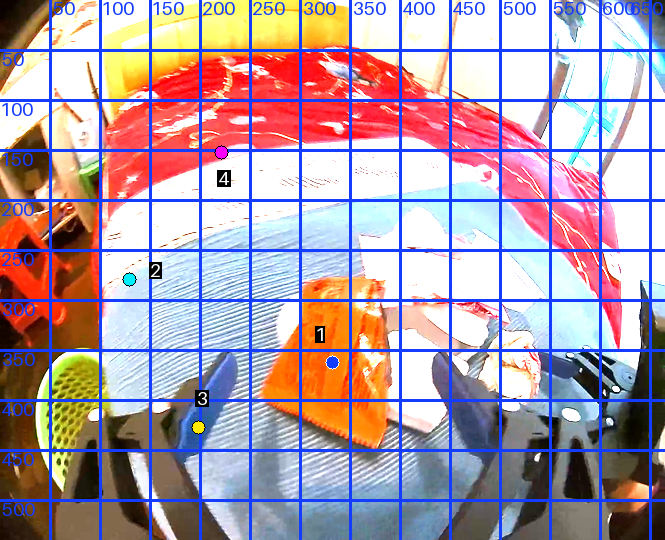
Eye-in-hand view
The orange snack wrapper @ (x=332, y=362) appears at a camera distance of 0.135 m.
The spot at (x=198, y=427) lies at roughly 0.070 m from the camera.
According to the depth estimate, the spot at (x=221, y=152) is 0.384 m from the camera.
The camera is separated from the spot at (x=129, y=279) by 0.233 m.
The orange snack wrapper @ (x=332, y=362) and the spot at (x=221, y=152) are 0.419 m apart.
